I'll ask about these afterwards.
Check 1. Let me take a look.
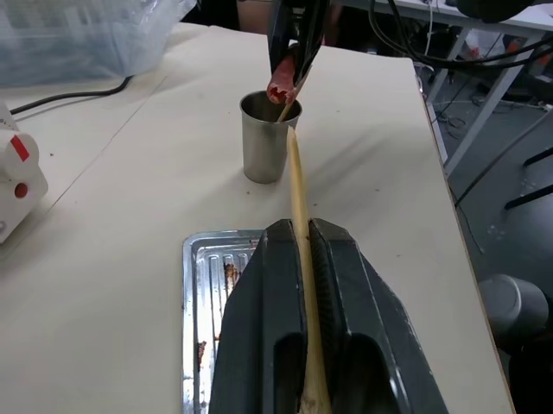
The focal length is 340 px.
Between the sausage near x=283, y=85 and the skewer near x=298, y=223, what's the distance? 169 millimetres
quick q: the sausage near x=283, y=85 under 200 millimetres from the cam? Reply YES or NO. NO
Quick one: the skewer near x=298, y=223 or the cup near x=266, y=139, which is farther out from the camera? the cup
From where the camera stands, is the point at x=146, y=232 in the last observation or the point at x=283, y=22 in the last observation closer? the point at x=283, y=22 in the last observation
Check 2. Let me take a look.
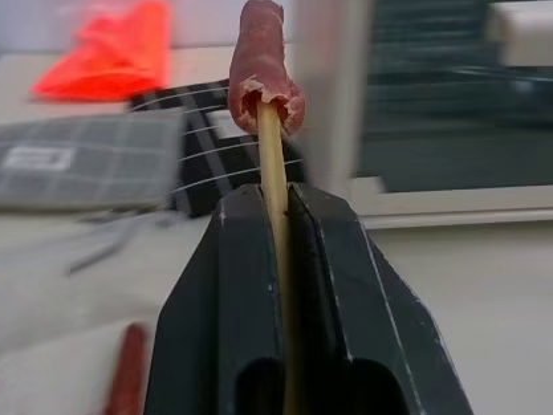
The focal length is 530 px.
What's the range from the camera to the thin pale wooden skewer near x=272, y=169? 98 millimetres
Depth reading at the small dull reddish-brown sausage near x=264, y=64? 121 millimetres
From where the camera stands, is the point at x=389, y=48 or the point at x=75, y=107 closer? the point at x=389, y=48
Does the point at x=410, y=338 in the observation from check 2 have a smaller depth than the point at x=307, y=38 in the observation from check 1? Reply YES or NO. YES
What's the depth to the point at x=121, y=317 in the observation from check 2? 318 millimetres
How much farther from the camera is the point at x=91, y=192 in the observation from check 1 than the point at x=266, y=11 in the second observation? 188 millimetres
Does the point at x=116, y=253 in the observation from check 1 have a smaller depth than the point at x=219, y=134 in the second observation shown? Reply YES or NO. YES
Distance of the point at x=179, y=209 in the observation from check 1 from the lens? 335 millimetres
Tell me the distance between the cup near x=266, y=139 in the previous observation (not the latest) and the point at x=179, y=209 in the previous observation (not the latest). 109 millimetres
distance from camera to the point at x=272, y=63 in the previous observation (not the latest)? 257 millimetres
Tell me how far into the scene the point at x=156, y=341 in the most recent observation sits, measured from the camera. 65 millimetres
